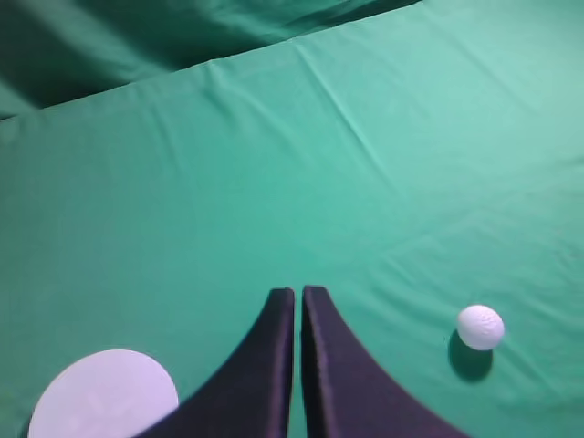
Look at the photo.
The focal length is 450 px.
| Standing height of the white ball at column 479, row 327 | 41 mm |
